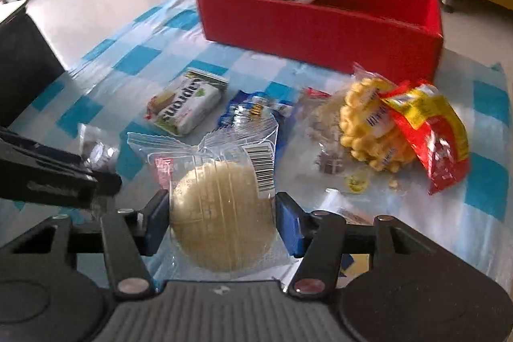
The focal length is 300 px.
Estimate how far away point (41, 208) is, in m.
0.279
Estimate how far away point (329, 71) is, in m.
0.313
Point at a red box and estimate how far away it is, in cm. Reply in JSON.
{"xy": [378, 21], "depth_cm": 23.9}
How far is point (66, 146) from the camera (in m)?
0.326
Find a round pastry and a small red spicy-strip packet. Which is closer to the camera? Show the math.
Round pastry: pixel (221, 223), depth ≈ 12.3 cm
Small red spicy-strip packet: pixel (429, 123), depth ≈ 18.4 cm
Comparison: 12.3 < 18.4
Answer: round pastry
